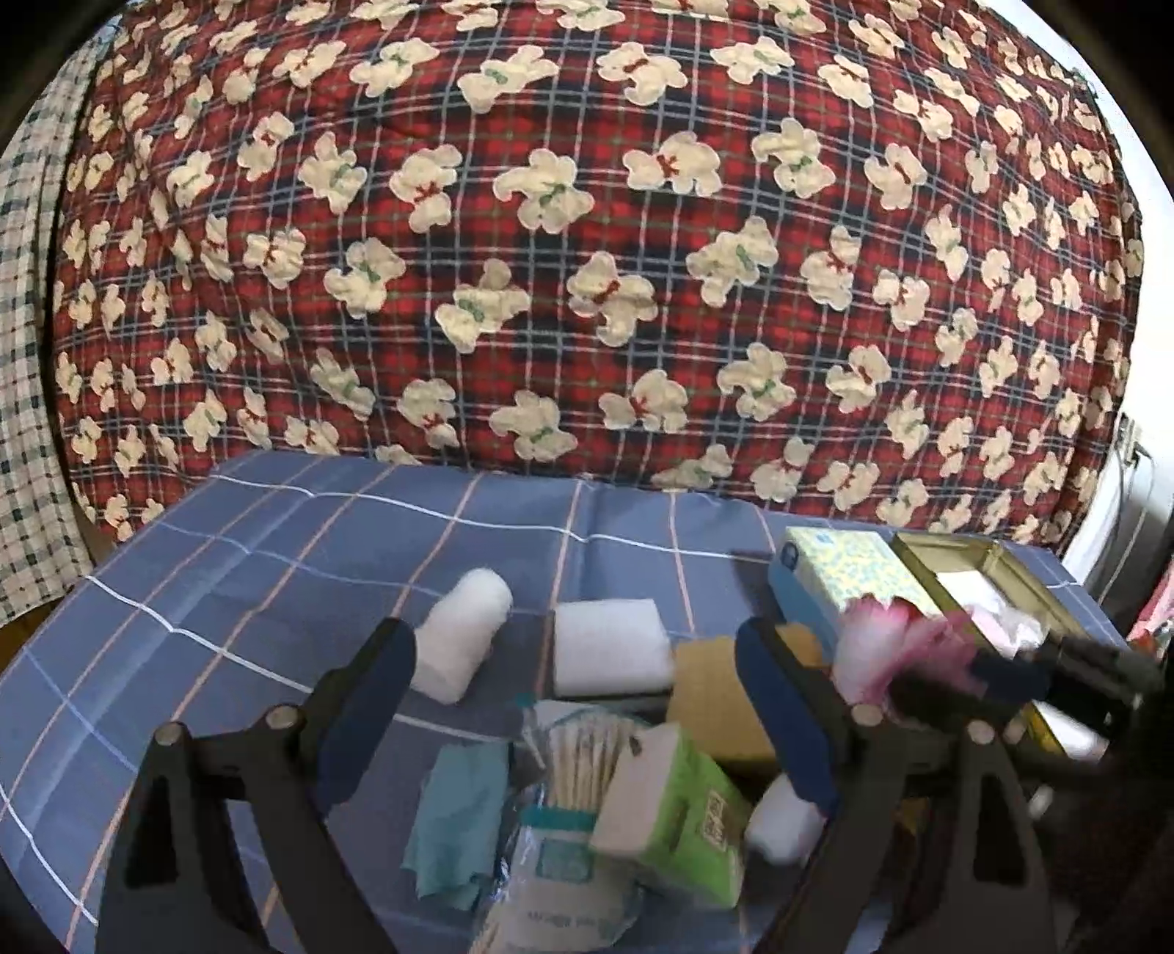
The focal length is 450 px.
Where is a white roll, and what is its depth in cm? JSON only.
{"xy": [454, 637], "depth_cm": 20.4}
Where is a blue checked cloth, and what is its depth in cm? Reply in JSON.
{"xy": [254, 588], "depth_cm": 23.2}
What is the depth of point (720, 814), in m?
0.119
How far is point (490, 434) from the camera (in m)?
0.396
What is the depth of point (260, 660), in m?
0.187
